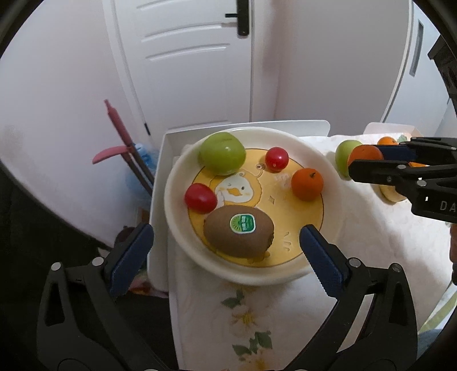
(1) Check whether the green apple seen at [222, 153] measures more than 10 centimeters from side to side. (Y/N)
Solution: N.
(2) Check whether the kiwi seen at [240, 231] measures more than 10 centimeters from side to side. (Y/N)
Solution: N.
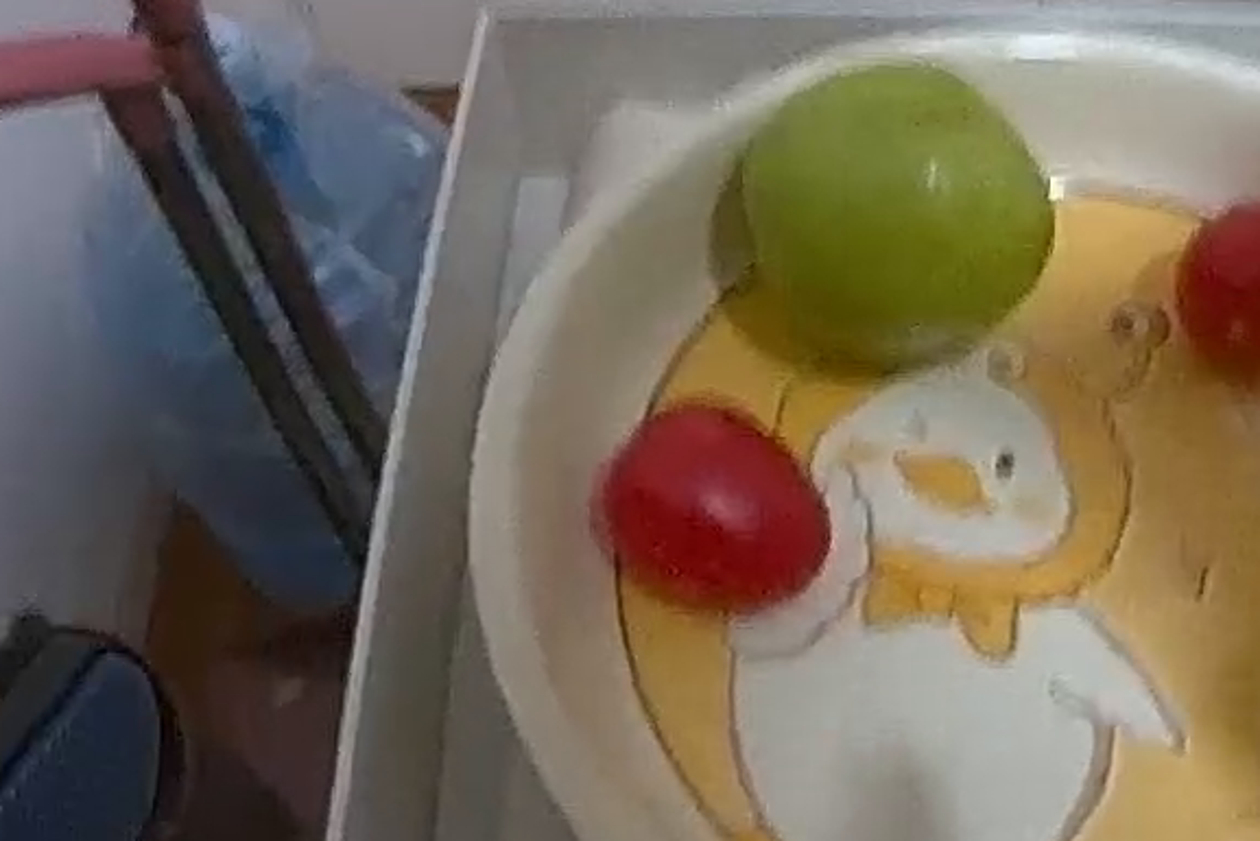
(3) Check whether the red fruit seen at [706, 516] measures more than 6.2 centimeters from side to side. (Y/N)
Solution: N.
